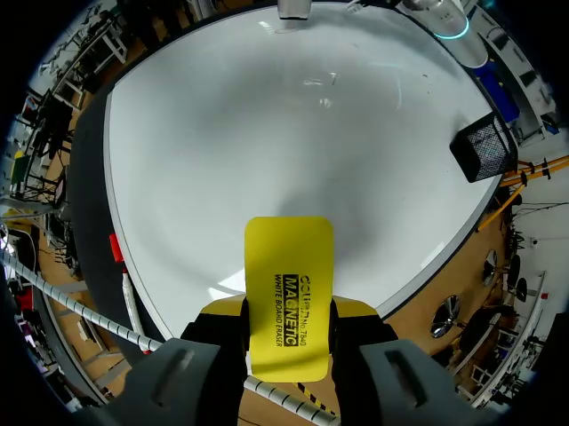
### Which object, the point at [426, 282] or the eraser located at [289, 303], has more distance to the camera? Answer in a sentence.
Between the point at [426, 282] and the eraser located at [289, 303], the greater distance from the camera belongs to the point at [426, 282].

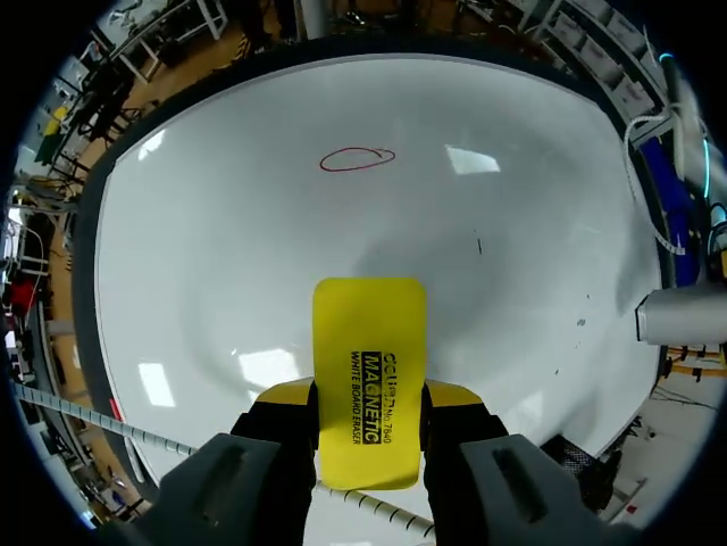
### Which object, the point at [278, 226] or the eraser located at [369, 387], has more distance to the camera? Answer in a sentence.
Between the point at [278, 226] and the eraser located at [369, 387], the greater distance from the camera belongs to the point at [278, 226].

